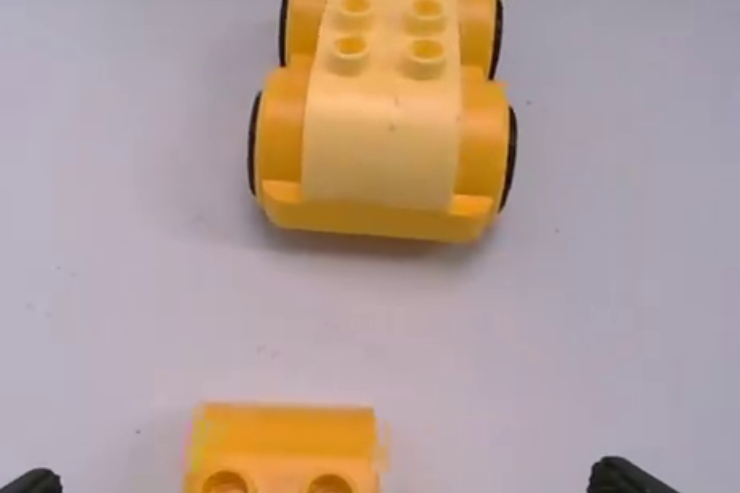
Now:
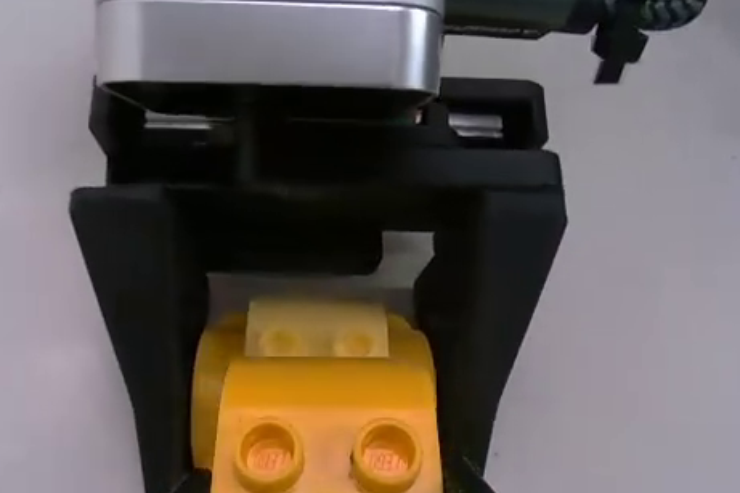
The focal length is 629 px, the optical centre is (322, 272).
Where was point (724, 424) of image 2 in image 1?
out of view
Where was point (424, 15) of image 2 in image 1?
out of view
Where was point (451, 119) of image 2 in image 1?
out of view
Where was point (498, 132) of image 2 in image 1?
out of view
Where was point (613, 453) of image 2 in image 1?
[655, 109]
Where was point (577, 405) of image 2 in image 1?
[621, 77]
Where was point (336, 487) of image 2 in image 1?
moved
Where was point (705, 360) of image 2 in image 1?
out of view
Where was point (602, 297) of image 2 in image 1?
[651, 12]
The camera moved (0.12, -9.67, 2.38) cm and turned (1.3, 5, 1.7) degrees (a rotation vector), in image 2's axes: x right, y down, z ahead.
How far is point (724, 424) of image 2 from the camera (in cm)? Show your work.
Match in image 1: out of view, so can't triangulate
Estimated depth: about 17.7 cm
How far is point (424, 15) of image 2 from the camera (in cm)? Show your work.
Match in image 1: out of view, so can't triangulate
Estimated depth: about 8.2 cm
